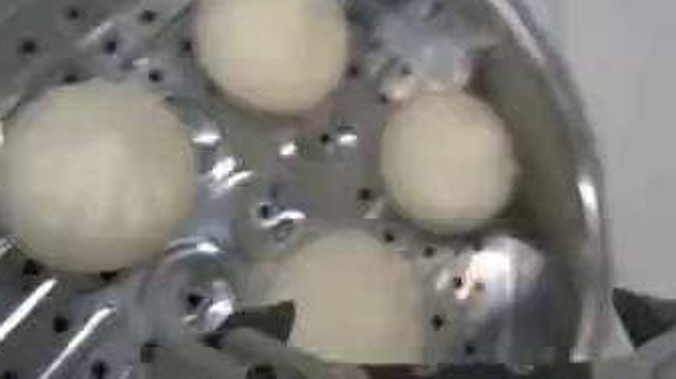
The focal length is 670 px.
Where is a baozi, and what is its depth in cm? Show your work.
Position in the image: (271, 35)
Edge pixels: (198, 11), (346, 61)
Size in the image = sqrt((346 - 198)^2 + (61 - 11)^2) = 156 px
Actual size: about 7.2 cm
Distance = focal length * actual size / size in the image = 670 * 7.2 / 156 = 30.9 cm
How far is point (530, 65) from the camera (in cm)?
33.8
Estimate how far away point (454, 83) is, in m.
0.372
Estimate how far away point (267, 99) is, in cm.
31.3
